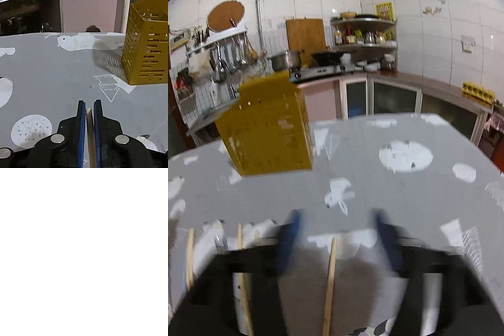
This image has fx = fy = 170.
Question: What's the distance from my viewpoint to point [138, 92]?
Answer: 29.5 cm.

Question: Could you estimate how far the perforated holder at [167, 50] is from the camera?
Answer: 26.0 cm.

Question: How far is point [2, 19] from me, looking through this camera?
Answer: 88.7 cm.

Question: At what distance from the camera does point [28, 55] appear?
Answer: 36.2 cm.

Question: Identify whichever of point [41, 94] and point [64, 63] lies farther from the camera.
Answer: Point [64, 63].

